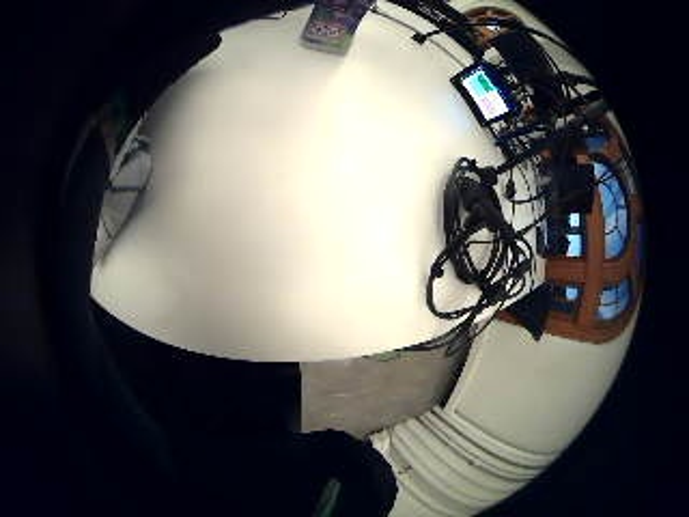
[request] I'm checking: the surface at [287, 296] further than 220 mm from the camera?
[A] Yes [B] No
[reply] B
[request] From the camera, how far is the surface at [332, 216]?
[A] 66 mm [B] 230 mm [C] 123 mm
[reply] C
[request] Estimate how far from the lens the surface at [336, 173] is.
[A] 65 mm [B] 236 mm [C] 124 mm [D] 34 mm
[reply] C
